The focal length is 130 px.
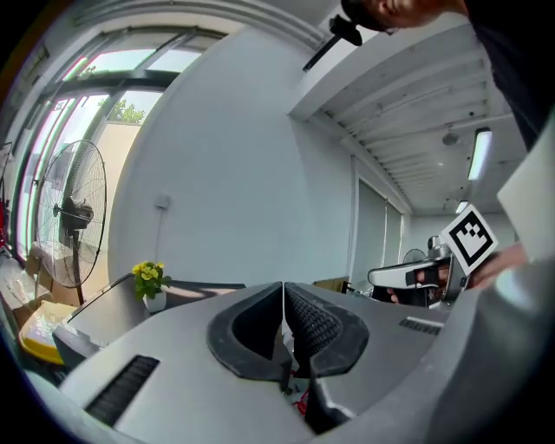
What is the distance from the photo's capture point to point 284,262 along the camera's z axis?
1112 millimetres

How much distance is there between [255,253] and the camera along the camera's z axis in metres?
0.987

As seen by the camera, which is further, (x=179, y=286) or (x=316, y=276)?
(x=316, y=276)

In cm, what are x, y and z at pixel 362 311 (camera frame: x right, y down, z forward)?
(4.7, 5.3, 6.0)

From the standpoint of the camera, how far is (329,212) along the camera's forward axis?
141.0cm

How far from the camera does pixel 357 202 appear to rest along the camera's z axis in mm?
1715

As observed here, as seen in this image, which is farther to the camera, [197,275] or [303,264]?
[303,264]

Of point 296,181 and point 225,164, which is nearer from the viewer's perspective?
point 225,164

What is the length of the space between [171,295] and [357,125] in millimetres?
2348

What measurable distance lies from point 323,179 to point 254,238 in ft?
3.207

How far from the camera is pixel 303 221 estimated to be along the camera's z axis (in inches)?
48.14

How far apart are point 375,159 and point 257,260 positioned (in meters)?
2.528

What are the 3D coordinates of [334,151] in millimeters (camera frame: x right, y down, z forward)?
(697, -919, 1522)

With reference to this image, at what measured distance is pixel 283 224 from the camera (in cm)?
111.6

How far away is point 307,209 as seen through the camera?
1253 millimetres

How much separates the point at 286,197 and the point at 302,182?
0.807 feet

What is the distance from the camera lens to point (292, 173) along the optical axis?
118.1cm
